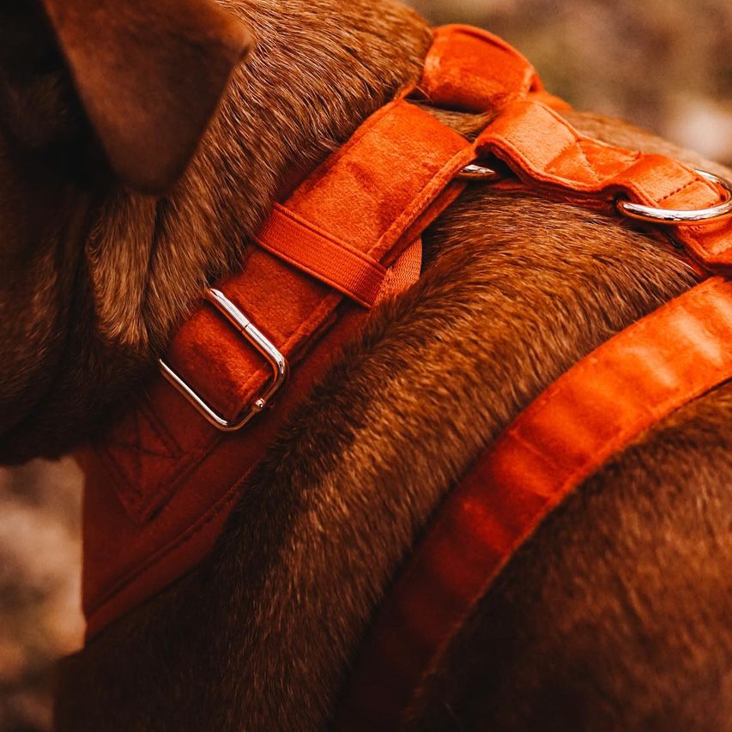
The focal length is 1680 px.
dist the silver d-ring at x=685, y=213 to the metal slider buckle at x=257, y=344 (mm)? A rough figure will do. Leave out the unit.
126

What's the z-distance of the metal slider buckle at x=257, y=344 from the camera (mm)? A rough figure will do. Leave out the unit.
474

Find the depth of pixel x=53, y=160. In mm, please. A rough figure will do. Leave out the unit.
469

